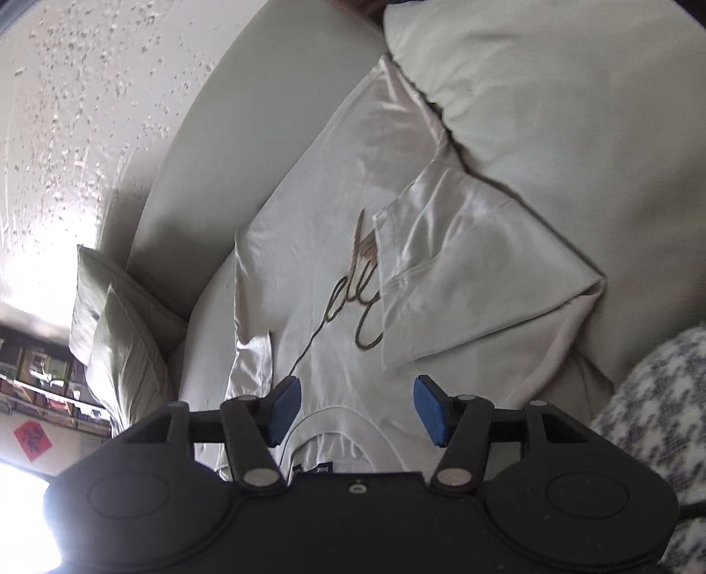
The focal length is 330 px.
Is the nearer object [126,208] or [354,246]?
[354,246]

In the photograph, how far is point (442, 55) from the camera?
0.781 ft

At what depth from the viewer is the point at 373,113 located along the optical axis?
1.233 ft

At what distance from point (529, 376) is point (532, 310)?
3.5 centimetres

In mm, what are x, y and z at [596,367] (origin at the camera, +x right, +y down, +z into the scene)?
(114, 30, 128)

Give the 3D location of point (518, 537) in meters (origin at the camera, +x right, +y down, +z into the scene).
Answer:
(0.025, 0.037, 0.039)

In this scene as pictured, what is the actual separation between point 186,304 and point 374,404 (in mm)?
795

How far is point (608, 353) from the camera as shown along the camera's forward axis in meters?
0.12

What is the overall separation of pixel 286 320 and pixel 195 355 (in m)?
0.40

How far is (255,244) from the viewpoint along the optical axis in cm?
53.2

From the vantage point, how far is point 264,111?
47.5 centimetres

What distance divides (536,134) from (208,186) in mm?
613

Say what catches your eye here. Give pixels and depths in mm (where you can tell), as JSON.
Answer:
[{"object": "houndstooth fabric", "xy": [653, 420]}, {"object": "white T-shirt", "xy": [332, 280], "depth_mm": 325}]

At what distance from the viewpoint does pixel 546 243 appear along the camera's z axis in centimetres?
16.1

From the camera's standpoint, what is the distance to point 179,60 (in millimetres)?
454

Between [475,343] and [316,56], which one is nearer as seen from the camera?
[475,343]

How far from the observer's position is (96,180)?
617mm

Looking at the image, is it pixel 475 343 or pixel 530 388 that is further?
pixel 475 343
